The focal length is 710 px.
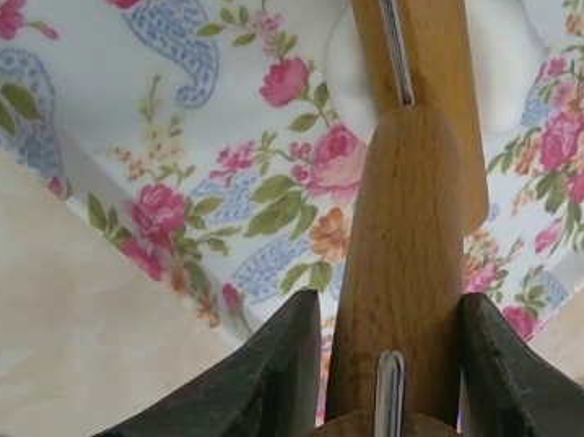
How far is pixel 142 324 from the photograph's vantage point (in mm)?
235

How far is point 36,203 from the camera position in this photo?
0.197 metres

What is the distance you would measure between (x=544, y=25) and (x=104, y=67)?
16.1 centimetres

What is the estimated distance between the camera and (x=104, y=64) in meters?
0.183

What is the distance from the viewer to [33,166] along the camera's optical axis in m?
0.173

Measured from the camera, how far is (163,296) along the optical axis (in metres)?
0.234

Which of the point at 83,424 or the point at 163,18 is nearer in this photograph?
the point at 163,18

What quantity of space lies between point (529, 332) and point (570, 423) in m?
0.285

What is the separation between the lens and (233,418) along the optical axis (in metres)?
0.084

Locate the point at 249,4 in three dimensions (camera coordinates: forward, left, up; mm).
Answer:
(193, 11, 58)

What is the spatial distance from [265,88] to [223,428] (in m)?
0.142

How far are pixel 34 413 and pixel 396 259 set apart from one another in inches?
5.89

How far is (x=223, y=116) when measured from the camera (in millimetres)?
207

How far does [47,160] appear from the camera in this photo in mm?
177

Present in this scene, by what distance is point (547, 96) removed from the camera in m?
0.276

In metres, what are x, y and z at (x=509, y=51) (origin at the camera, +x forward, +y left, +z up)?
(0.197, -0.063, 0.049)

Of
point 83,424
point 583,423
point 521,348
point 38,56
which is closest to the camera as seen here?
point 583,423

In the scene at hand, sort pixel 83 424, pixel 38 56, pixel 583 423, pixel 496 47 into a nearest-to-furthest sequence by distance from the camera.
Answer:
pixel 583 423, pixel 38 56, pixel 496 47, pixel 83 424

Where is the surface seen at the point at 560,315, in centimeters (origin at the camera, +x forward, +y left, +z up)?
(38.7, -15.4, -5.6)

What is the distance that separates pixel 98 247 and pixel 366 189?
3.67 inches

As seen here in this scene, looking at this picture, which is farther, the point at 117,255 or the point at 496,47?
the point at 117,255

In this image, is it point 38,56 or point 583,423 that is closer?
point 583,423

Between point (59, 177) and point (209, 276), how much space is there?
6.8cm
